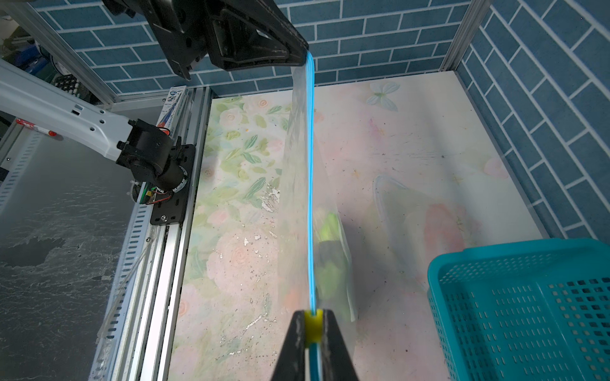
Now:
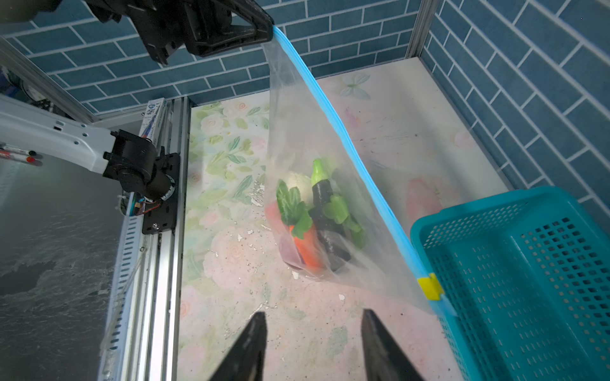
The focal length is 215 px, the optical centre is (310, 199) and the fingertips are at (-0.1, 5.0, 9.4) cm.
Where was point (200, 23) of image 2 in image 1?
[227, 37]
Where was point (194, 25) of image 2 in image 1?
[221, 40]
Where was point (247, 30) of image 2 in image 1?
[278, 50]
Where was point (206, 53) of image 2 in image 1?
[231, 67]
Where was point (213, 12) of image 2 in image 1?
[243, 26]
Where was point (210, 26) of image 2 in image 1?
[238, 39]
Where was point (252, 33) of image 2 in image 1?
[283, 56]
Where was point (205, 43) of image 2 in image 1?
[231, 59]
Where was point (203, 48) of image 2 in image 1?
[228, 63]
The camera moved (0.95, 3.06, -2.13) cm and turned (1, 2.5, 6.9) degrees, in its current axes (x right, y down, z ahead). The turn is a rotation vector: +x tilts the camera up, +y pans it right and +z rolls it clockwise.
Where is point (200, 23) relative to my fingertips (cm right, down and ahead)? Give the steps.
Match in image 1: (227, 37)
Lens distortion: small, but non-square pixels can throw off triangulation
Depth ≈ 17.2 cm
Right of the camera ≈ -8.8 cm
Down from the camera ≈ -13.2 cm
From the fingertips = (right, down, depth) - fingertips = (-8.8, -13.2, 17.2) - (-0.1, 5.0, 9.4) = (-8.7, -18.2, 7.8) cm
Between the fingers? no
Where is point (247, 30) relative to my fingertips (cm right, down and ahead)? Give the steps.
Match in image 1: (278, 50)
Lens distortion: small, but non-square pixels can throw off triangulation
Depth ≈ 17.2 cm
Right of the camera ≈ -5.1 cm
Down from the camera ≈ -12.7 cm
From the fingertips = (right, down, depth) - fingertips = (-5.1, -12.7, 17.2) - (-0.1, 5.0, 9.4) = (-5.0, -17.7, 7.8) cm
Between the fingers? no
